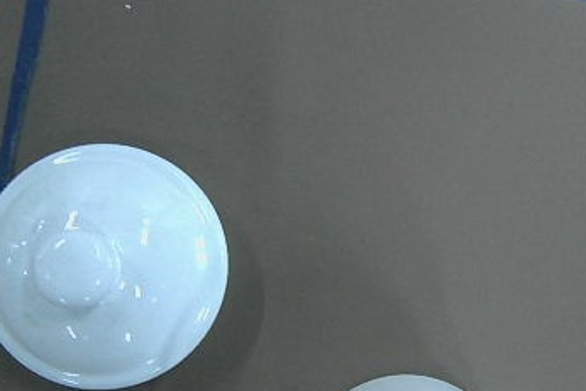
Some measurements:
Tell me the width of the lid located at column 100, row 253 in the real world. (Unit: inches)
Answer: 4.1 inches
